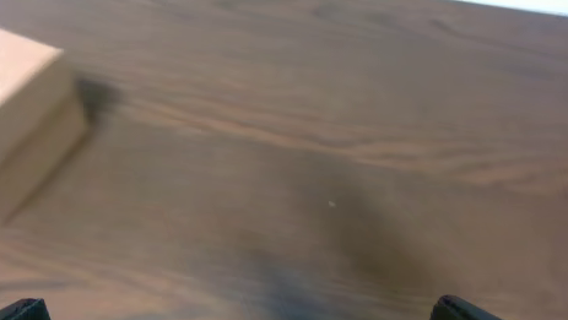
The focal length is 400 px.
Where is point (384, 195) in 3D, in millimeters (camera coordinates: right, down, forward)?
(96, 35, 399)

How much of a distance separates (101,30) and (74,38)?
0.119 ft

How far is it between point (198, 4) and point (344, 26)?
0.205 meters

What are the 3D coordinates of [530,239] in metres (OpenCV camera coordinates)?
(0.226, 0.075, 0.391)

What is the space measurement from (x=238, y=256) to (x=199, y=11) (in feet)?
1.204

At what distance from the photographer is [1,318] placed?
0.073 metres

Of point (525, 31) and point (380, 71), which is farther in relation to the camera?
point (525, 31)

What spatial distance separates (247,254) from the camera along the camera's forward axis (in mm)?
340

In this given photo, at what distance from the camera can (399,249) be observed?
0.364 metres

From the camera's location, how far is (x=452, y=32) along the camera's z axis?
58.5cm

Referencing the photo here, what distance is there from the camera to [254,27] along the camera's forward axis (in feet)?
1.774

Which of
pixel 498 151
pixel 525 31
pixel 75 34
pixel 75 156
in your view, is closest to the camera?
pixel 75 156

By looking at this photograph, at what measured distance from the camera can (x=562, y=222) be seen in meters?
0.408

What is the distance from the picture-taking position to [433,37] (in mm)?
574

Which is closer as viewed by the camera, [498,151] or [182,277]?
[182,277]

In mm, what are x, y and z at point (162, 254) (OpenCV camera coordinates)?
(-104, 81, 328)

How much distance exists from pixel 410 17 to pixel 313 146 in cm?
29.4

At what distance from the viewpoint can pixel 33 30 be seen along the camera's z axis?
48.4cm

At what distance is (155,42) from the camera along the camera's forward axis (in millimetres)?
498

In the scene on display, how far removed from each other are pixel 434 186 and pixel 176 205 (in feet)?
0.836

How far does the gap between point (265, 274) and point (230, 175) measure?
0.105m

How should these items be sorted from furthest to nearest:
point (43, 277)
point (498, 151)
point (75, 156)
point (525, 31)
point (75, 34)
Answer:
point (525, 31)
point (75, 34)
point (498, 151)
point (75, 156)
point (43, 277)
